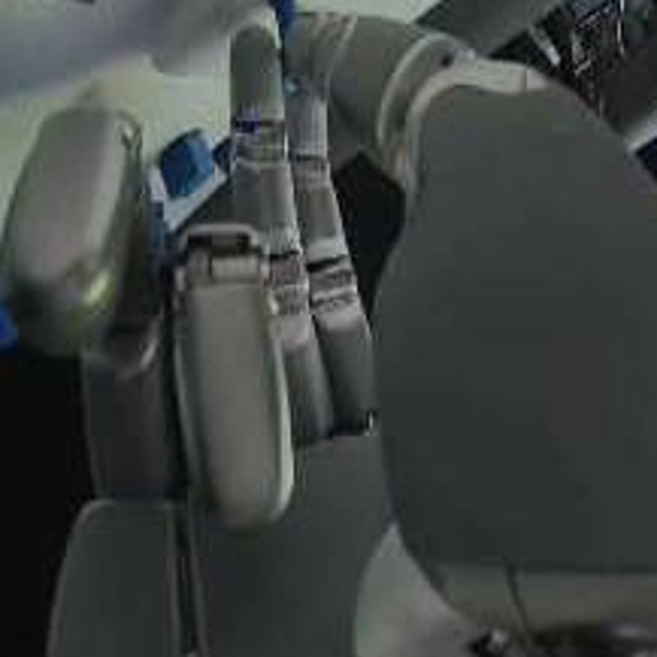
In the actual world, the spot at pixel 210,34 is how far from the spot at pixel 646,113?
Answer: About 150.5 cm, straight-line.
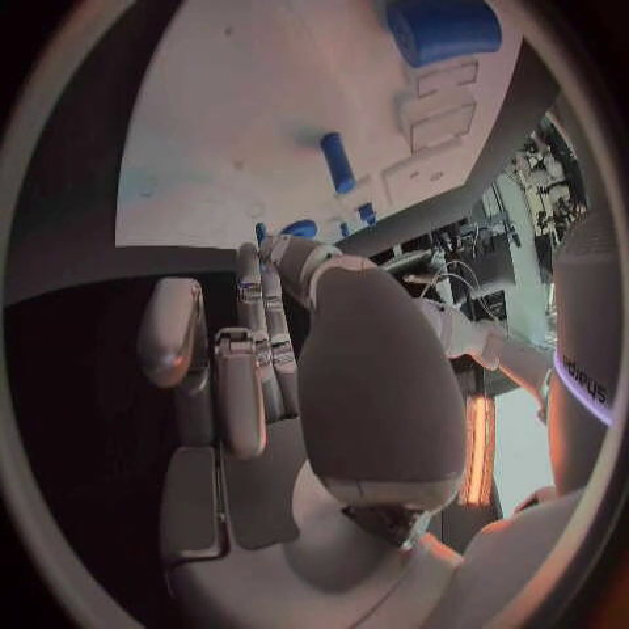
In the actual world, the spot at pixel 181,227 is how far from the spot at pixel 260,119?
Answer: About 13.4 cm, straight-line.
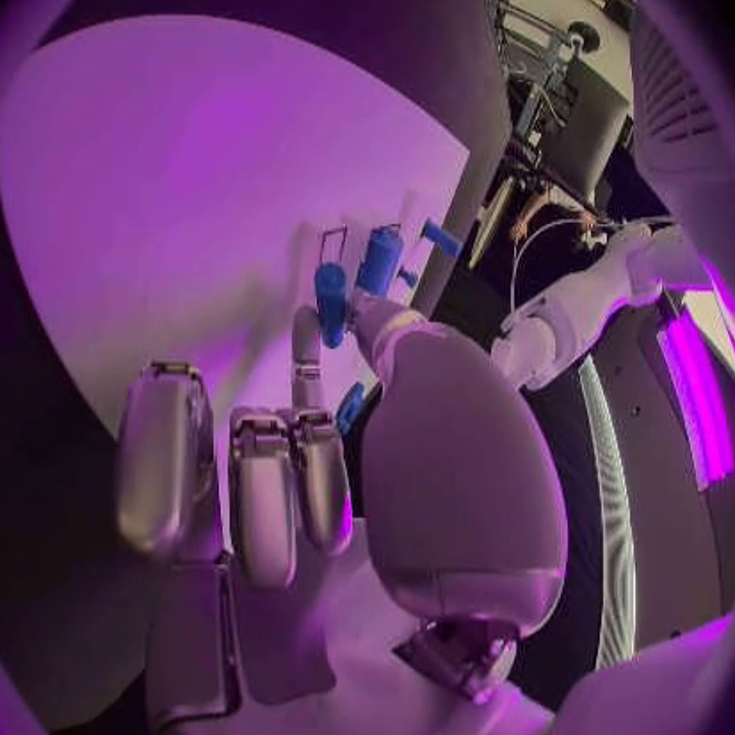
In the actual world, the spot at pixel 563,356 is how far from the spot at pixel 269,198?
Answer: About 41.9 cm, straight-line.
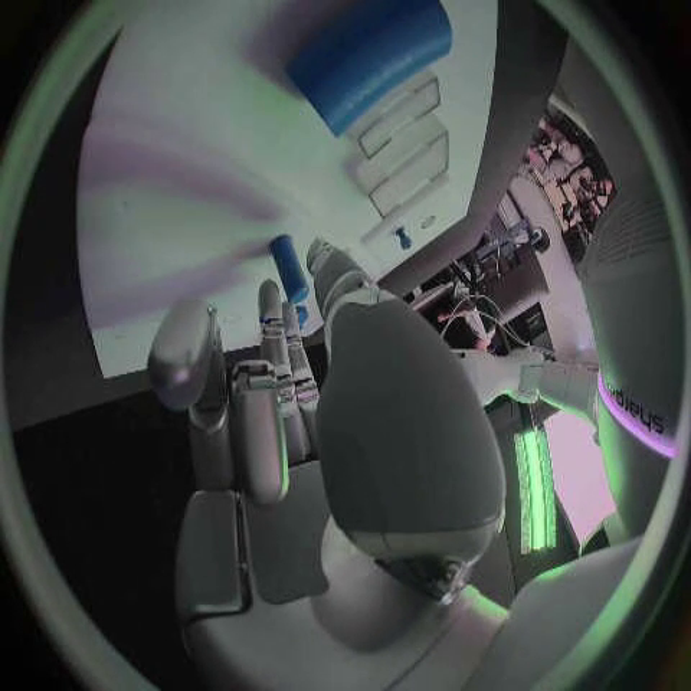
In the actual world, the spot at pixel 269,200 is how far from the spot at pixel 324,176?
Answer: About 3.7 cm, straight-line.
